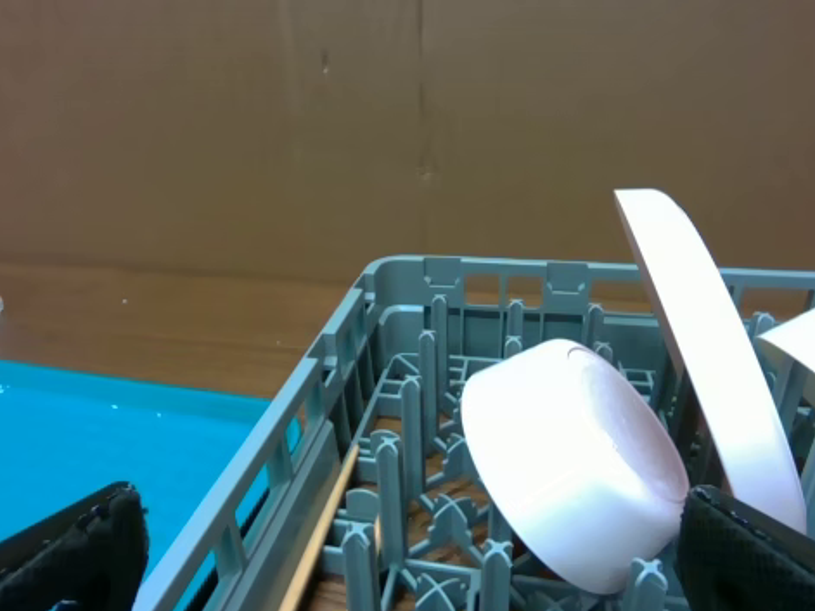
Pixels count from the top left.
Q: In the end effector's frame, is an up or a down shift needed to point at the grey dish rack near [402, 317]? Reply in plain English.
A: Move down.
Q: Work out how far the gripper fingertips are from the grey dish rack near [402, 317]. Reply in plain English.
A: 0.36 m.
